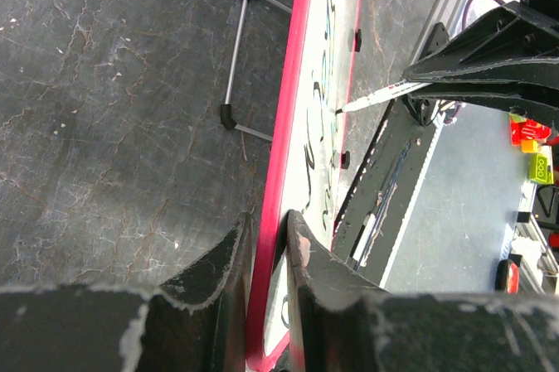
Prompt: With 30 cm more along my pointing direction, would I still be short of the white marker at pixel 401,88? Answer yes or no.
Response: No

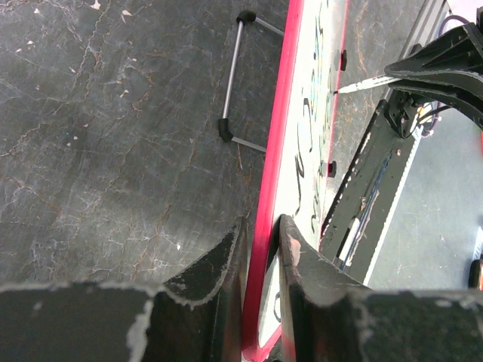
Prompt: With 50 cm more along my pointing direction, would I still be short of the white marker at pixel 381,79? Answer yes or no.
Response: No

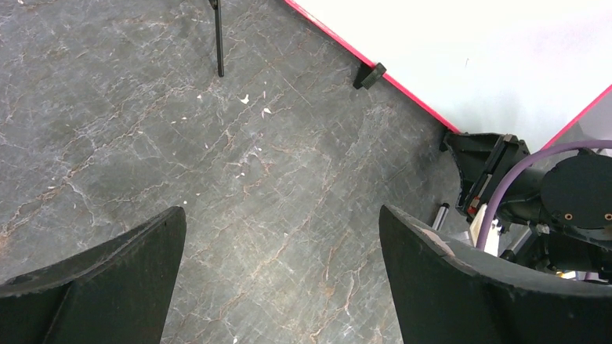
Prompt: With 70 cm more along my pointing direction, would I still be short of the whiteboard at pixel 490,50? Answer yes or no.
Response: No

